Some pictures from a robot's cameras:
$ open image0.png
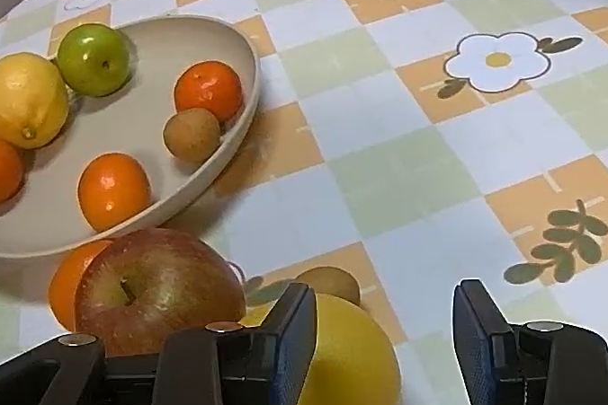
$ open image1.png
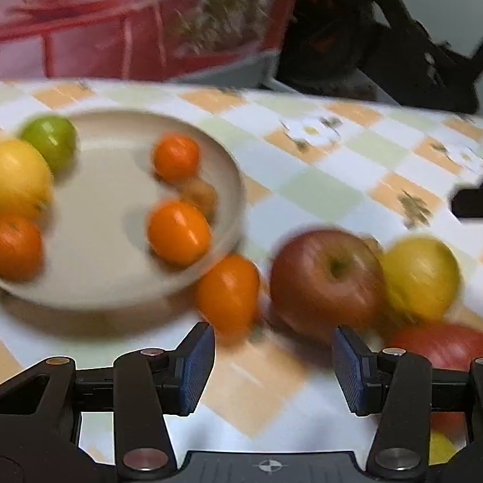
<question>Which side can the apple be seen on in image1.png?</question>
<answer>right</answer>
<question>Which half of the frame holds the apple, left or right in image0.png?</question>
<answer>left</answer>
